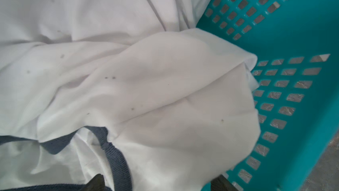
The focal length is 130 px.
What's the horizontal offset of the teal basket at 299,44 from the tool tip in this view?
Right by 11.1 centimetres.
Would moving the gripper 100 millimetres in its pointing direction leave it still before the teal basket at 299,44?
No.
